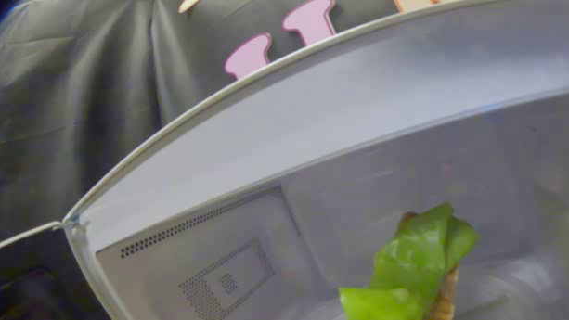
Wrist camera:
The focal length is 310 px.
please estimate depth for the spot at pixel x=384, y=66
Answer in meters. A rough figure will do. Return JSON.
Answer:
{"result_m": 0.06}
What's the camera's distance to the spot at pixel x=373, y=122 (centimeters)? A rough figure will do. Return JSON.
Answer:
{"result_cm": 7}
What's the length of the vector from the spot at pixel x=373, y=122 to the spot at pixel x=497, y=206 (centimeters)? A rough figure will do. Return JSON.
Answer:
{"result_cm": 29}
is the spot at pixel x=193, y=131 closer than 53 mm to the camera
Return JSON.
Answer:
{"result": false}
